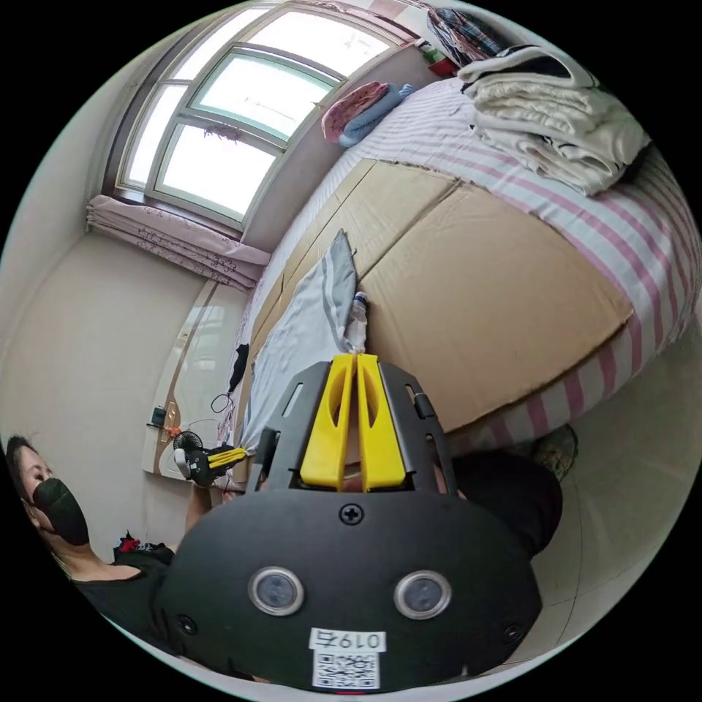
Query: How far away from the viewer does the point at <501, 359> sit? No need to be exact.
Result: 5 inches
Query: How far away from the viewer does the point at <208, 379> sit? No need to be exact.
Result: 58 inches
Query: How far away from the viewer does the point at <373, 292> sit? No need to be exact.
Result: 12 inches
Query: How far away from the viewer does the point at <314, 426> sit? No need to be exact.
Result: 3 inches
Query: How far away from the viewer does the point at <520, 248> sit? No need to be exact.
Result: 5 inches
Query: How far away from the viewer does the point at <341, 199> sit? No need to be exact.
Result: 24 inches
